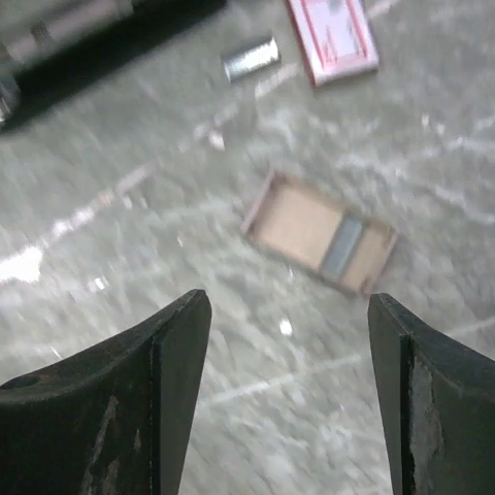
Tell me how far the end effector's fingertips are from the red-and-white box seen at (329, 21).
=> Roughly 177 millimetres.
